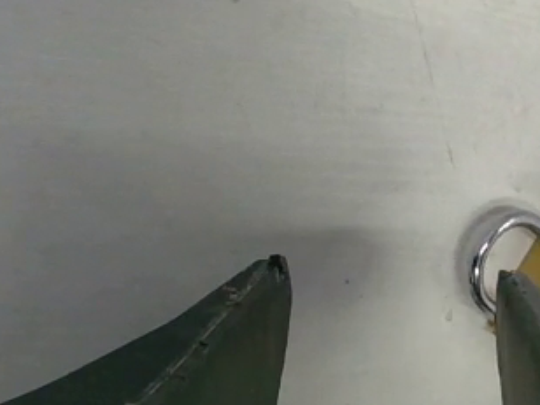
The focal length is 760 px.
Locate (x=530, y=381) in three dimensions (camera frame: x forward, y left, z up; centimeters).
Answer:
(9.8, -3.5, -2.4)

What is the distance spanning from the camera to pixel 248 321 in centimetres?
12.1

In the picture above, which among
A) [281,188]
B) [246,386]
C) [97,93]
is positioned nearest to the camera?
[246,386]

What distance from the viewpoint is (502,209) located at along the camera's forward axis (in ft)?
0.653

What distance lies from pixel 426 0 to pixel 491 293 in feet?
0.277

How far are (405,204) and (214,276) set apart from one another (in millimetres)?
50

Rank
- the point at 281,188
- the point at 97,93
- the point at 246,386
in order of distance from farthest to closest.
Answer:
1. the point at 281,188
2. the point at 97,93
3. the point at 246,386

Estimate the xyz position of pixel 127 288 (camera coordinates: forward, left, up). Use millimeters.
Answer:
(159, 27, -17)

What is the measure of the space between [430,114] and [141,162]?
6.9 cm

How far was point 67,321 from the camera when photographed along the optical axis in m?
0.156

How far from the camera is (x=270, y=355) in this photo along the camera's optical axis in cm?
13.8

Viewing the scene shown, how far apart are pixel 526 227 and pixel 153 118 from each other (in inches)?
4.25

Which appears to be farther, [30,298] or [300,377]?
[300,377]

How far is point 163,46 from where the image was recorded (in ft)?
0.484

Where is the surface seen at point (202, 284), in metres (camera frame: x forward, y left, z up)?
(0.166, 0.013, -0.017)

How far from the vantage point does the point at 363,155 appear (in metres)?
0.174

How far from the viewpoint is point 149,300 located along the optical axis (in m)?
0.162

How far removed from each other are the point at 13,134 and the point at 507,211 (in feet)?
0.406

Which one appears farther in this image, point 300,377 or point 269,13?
point 300,377

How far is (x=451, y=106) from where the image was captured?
0.594 feet

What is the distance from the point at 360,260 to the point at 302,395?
0.118ft

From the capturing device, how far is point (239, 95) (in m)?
0.157
